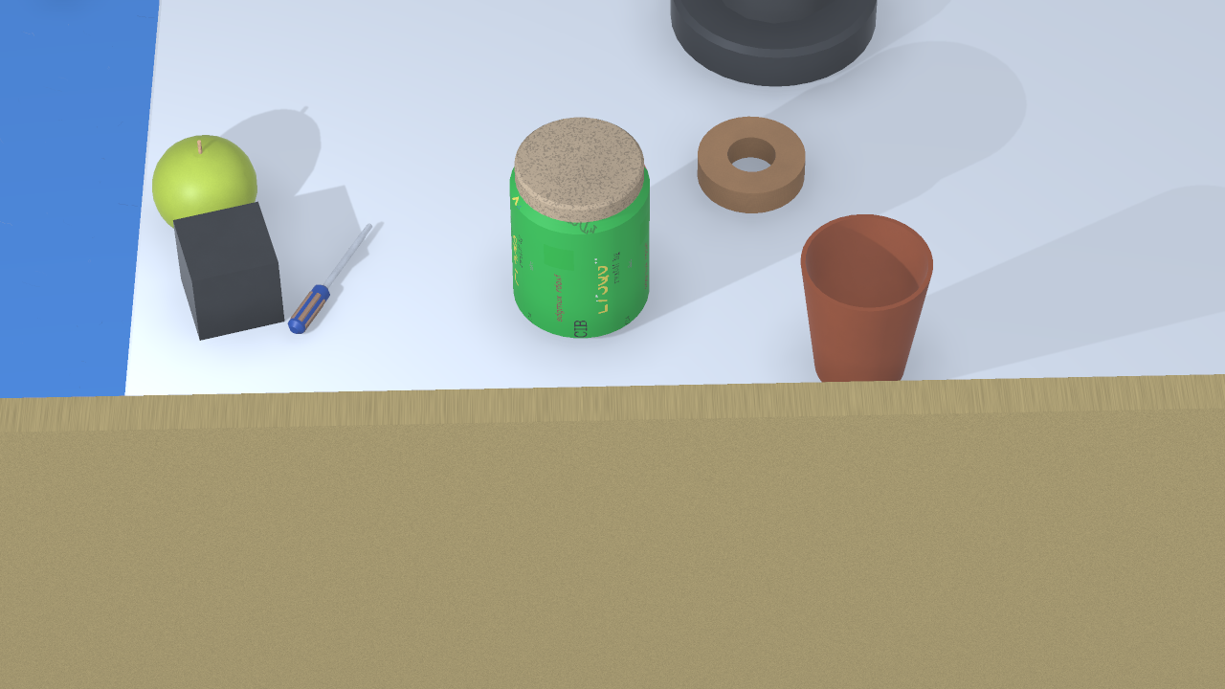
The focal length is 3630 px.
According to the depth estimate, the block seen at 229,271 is 7.5ft from the camera.
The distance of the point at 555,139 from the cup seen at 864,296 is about 0.7ft.
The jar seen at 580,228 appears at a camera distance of 7.3ft.
